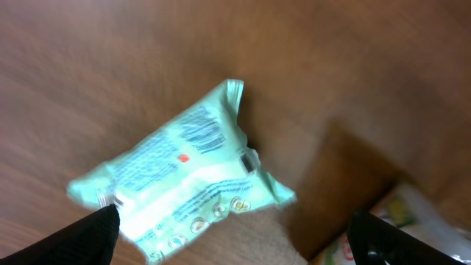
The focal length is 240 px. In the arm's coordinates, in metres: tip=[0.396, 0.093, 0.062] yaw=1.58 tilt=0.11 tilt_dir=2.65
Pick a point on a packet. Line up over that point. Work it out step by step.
Packet: at (402, 209)
Where the gripper would land: (228, 147)
Offset right in the image ≈ 0.104 m
Offset up in the image ≈ -0.025 m
Image right, in the arm's axes = (cos(yaw), sin(yaw)) = (cos(1.58), sin(1.58)) = (-0.009, 1.000)
Image up, in the arm's axes = (-sin(yaw), cos(yaw)) = (-1.000, -0.009)
Move = offset right * image right + offset up * image up = 0.104 * (-0.009, 1.000) + (-0.025) * (-1.000, -0.009) = (0.024, 0.104) m
Goal = tip + move = (0.396, 0.093) + (0.024, 0.104) = (0.420, 0.197) m
Length of the move = sqrt(0.024^2 + 0.104^2) = 0.107 m
Lined up before moving (within 0.02 m)? 0.107 >= 0.02, so no
